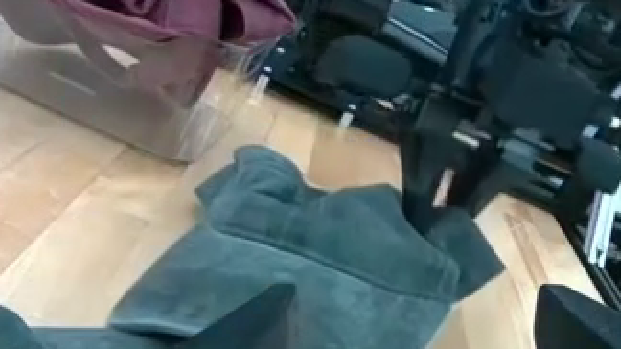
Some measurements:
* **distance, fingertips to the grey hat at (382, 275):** 20.5 centimeters
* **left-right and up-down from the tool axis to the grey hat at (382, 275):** right: 0.7 centimeters, down: 8.6 centimeters
